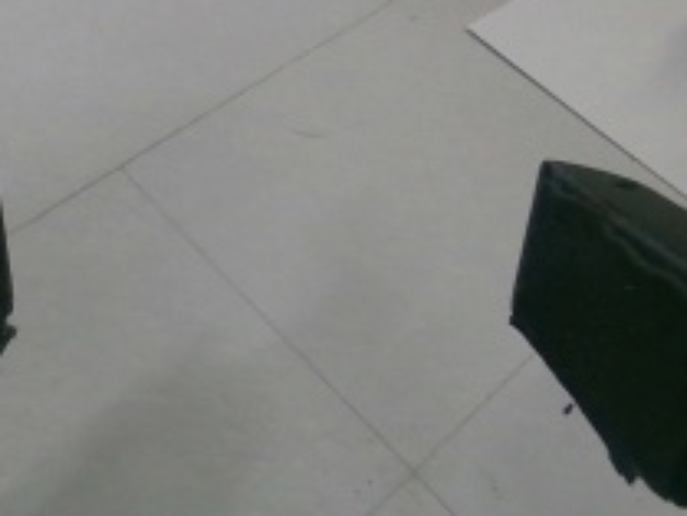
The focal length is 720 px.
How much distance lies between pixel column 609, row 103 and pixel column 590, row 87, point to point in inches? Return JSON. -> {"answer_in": 0.3}
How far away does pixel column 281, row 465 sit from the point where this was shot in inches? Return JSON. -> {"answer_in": 5.2}
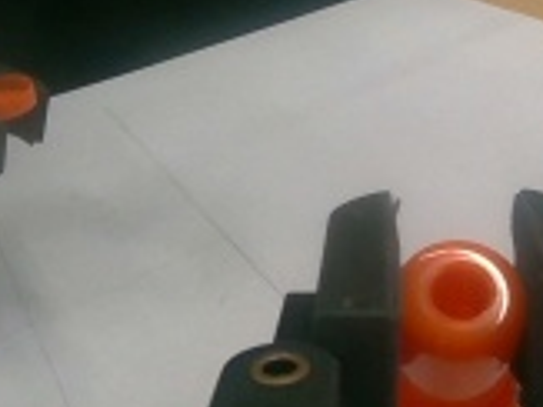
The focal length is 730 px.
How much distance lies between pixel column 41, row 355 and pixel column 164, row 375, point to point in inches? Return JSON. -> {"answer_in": 2.3}
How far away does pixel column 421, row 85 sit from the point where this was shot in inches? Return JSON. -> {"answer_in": 18.0}
